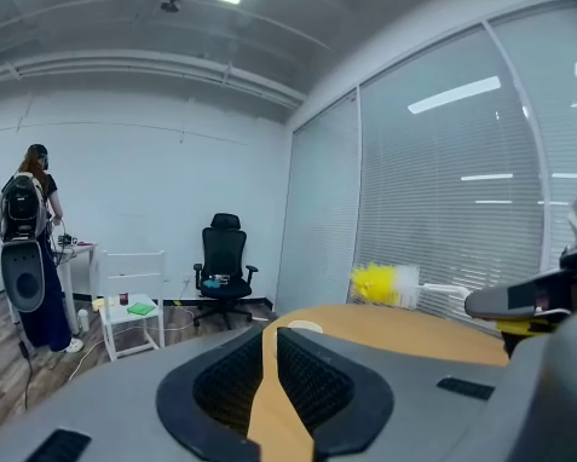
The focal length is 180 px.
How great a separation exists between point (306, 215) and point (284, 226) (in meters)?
0.441

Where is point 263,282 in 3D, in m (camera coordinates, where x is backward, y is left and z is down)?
(-2.374, 0.335, 0.692)

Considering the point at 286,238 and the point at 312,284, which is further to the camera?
the point at 286,238

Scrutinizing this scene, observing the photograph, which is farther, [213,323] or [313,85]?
[313,85]

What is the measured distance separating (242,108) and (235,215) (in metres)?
1.515

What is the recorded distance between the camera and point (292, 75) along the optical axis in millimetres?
2301

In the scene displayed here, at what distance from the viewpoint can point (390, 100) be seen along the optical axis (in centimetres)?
109.9

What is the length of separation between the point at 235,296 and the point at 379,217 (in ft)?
4.538

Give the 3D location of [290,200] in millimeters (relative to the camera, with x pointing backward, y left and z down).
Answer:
(-2169, -31, -369)

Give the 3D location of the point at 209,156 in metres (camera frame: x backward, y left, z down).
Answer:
(-2.017, 0.937, -0.918)

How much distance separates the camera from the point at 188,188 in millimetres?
1904

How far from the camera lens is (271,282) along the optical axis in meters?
2.353

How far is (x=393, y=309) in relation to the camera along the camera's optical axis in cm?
83.8

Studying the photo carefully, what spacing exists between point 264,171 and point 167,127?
4.367 feet

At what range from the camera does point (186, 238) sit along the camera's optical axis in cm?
191.5

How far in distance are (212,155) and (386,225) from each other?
200.1 cm

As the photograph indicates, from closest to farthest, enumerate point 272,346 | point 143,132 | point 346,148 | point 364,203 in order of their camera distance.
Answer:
point 272,346 < point 364,203 < point 346,148 < point 143,132

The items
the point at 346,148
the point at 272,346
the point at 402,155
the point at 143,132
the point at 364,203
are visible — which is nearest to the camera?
the point at 272,346

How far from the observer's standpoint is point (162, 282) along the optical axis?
95.8 cm

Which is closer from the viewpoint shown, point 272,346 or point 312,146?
point 272,346

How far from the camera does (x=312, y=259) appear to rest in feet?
5.574

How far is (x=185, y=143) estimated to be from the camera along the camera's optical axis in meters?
1.869

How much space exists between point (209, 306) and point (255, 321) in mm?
599
